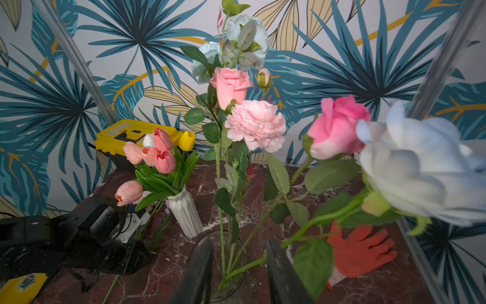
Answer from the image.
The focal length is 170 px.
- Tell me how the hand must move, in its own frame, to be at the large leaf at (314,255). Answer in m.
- Right 0.06 m, down 0.05 m, forward 0.03 m
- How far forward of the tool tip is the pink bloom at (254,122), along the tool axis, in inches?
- ~5 in
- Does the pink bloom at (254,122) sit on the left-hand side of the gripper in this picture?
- No
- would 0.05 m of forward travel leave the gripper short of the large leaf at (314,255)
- No
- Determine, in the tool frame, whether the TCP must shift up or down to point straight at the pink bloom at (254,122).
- Up
